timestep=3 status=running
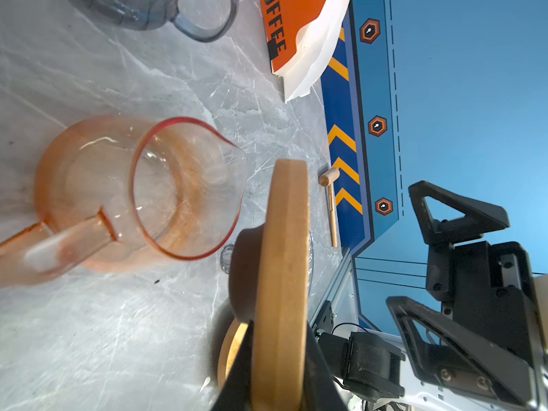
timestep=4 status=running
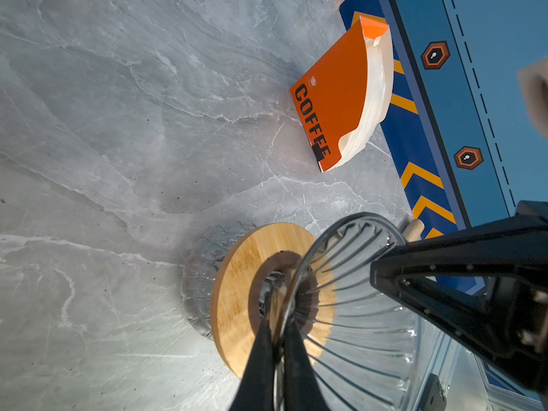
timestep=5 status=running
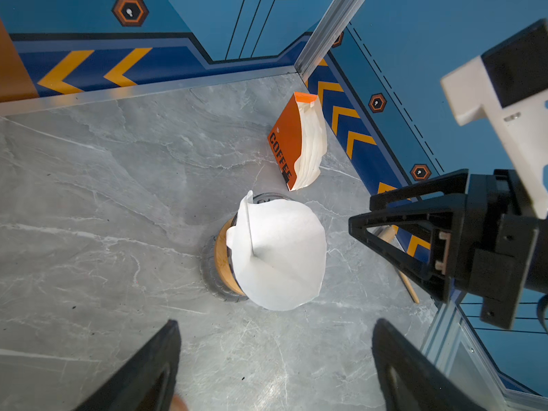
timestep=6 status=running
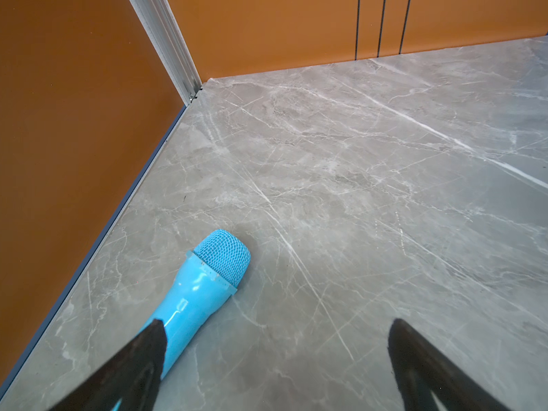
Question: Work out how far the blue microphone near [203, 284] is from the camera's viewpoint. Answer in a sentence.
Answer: Seen from the camera, the blue microphone near [203, 284] lies at a depth of 17 centimeters.

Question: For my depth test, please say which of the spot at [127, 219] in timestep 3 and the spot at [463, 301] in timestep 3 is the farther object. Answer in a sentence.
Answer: Between the spot at [127, 219] in timestep 3 and the spot at [463, 301] in timestep 3, the object deeper in the scene is the spot at [463, 301] in timestep 3.

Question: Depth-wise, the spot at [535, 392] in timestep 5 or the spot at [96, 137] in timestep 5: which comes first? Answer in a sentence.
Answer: Of the spot at [535, 392] in timestep 5 and the spot at [96, 137] in timestep 5, the lower depth value goes to the spot at [96, 137] in timestep 5.

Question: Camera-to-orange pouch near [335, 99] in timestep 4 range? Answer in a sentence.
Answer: Along the camera's viewing axis, the orange pouch near [335, 99] in timestep 4 is 28 centimeters out.

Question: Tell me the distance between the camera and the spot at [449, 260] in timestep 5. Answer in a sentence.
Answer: The camera is separated from the spot at [449, 260] in timestep 5 by 14 centimeters.

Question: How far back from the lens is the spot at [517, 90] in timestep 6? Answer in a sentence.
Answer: From the look of it, the spot at [517, 90] in timestep 6 is 26 centimeters from the camera.

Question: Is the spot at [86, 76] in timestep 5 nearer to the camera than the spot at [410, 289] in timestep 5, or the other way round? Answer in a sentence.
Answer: Between the spot at [410, 289] in timestep 5 and the spot at [86, 76] in timestep 5, the one that comes first in depth is the spot at [86, 76] in timestep 5.

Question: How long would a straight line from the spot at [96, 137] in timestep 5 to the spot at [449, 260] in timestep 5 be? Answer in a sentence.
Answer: Going straight from the spot at [96, 137] in timestep 5 to the spot at [449, 260] in timestep 5 covers 45 centimeters.

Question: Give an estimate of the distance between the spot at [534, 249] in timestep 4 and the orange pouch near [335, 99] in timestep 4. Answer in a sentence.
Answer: Measured in 3D, the distance from the spot at [534, 249] in timestep 4 to the orange pouch near [335, 99] in timestep 4 is 24 centimeters.

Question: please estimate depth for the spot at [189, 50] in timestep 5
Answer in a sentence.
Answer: From where the picture was taken, the spot at [189, 50] in timestep 5 is about 43 centimeters away.

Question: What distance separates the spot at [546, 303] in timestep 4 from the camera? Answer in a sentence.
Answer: The spot at [546, 303] in timestep 4 lies at roughly 10 centimeters from the camera.

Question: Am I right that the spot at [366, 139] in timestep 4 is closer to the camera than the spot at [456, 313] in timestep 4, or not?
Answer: no

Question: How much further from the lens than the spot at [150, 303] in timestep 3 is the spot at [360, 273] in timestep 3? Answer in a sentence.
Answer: The depth of the spot at [360, 273] in timestep 3 exceeds that of the spot at [150, 303] in timestep 3 by 52 centimeters.

